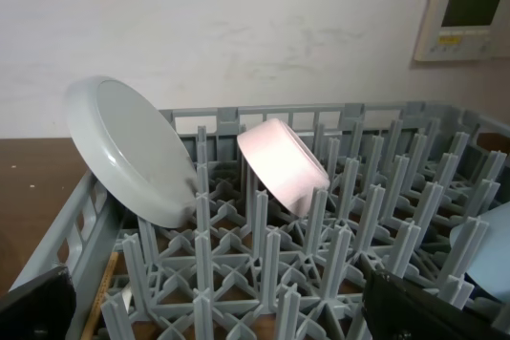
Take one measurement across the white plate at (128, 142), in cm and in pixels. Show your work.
Real size ≈ 16.2 cm
Opposite edges: (76, 82), (188, 216)
Apparent size = √((188 - 76)² + (216 - 82)²) = 175 px
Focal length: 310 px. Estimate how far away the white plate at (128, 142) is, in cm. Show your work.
Depth = focal length · real size / apparent size = 310 · 16.2 / 175 = 28.7 cm
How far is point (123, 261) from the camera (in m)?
0.322
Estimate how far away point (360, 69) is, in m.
0.570
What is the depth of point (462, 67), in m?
0.570
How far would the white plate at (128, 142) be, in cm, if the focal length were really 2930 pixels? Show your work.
Depth = focal length · real size / apparent size = 2930 · 16.2 / 175 = 271.2 cm
